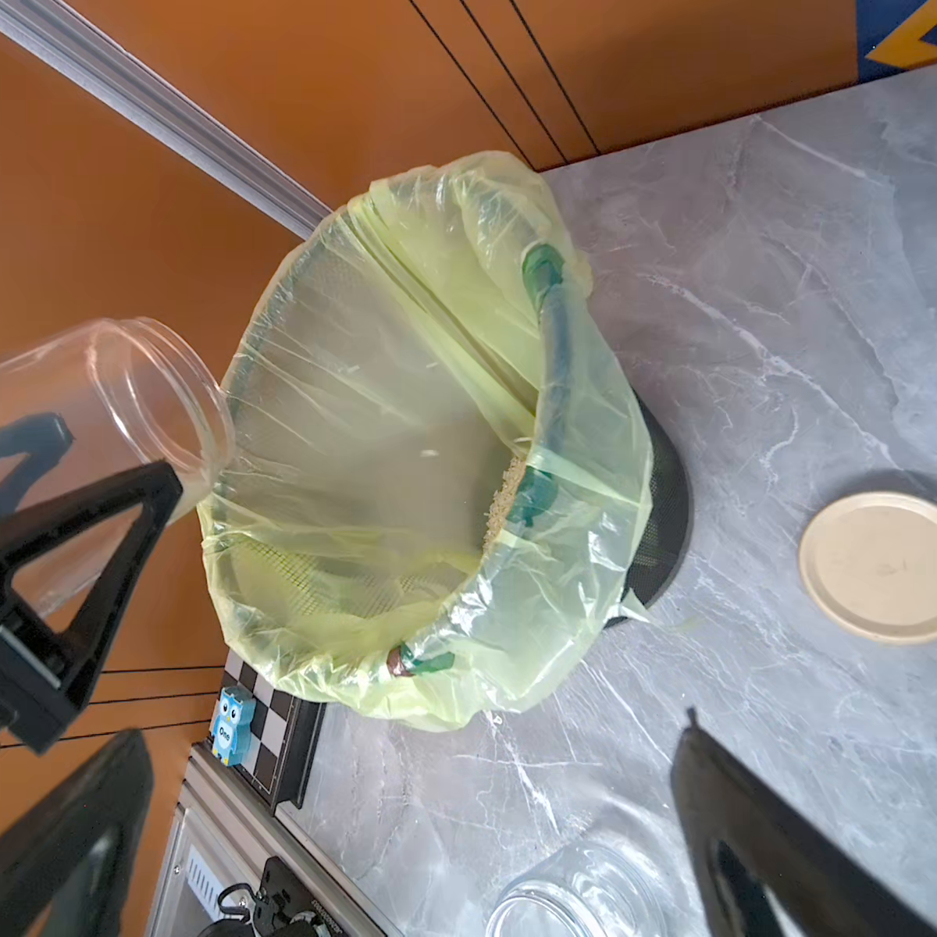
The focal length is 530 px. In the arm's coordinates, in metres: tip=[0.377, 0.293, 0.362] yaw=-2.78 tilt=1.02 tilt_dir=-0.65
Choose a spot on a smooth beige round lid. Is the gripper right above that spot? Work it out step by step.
Smooth beige round lid: at (892, 557)
Spot straight below the gripper: (761, 687)
Gap right in the image ≈ 0.080 m
Gap up in the image ≈ 0.068 m
Image right, in the arm's axes = (cos(yaw), sin(yaw)) = (cos(-2.78), sin(-2.78)) = (-0.935, -0.354)
Image up, in the arm's axes = (-sin(yaw), cos(yaw)) = (0.354, -0.935)
Move = gap right × image right + gap up × image up = 0.080 × (-0.935, -0.354) + 0.068 × (0.354, -0.935) = (-0.051, -0.092) m
Goal = tip + move = (0.377, 0.293) + (-0.051, -0.092) = (0.326, 0.201) m
Distance to move = √((-0.051)² + (-0.092)²) = 0.105 m
Lined up (within 0.02 m)? 0.105 ≥ 0.02, so no
